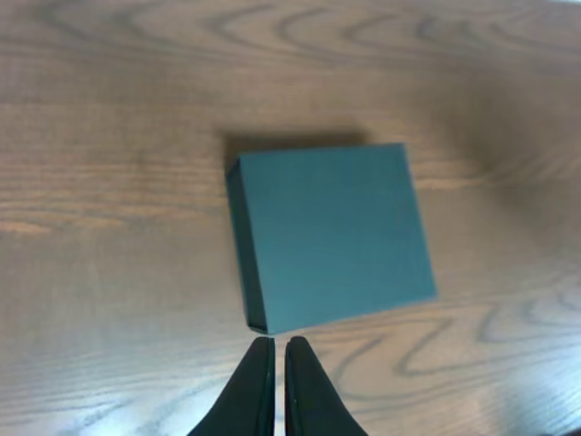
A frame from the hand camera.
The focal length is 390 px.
**What's the spatial distance between point (309,61) and point (81,27), in cm?**
28.5 cm

**How far does point (118,28) lie from the point of view of this shot, in cm?**
45.7 cm

**camera-to-point (309,61) minus camera-to-point (81,27), in cm?**
10.0 cm

